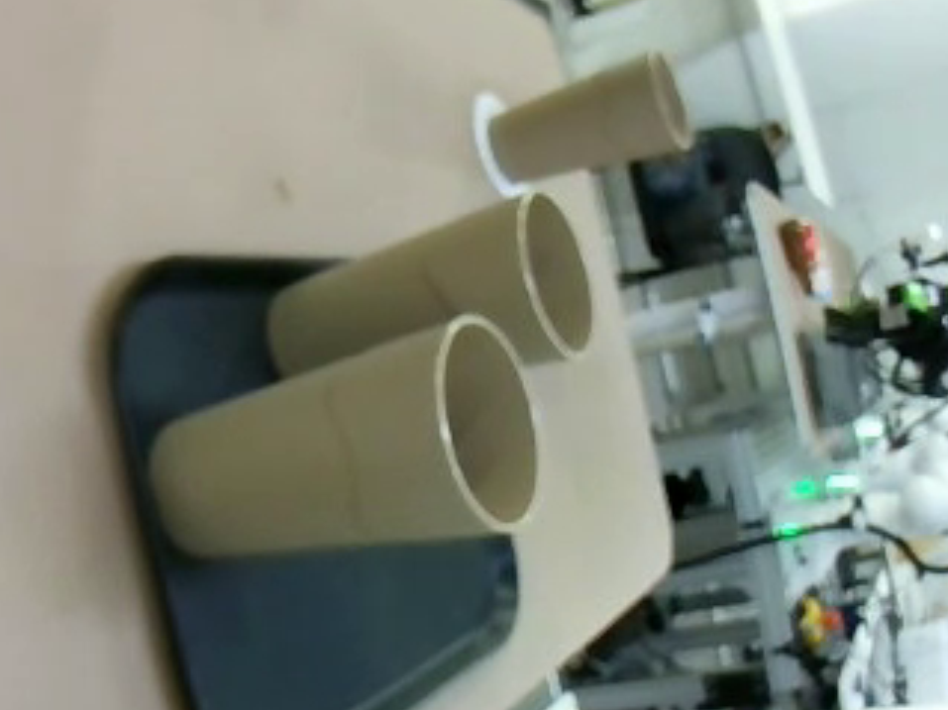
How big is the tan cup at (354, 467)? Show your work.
Actual size ~ 16.9 cm
Opposite edges: (167, 530), (533, 408)
Size in pixels = sqrt((533 - 167)**2 + (530 - 408)**2) = 386 px
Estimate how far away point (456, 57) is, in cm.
87.2
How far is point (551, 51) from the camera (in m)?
1.11
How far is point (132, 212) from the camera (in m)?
0.50
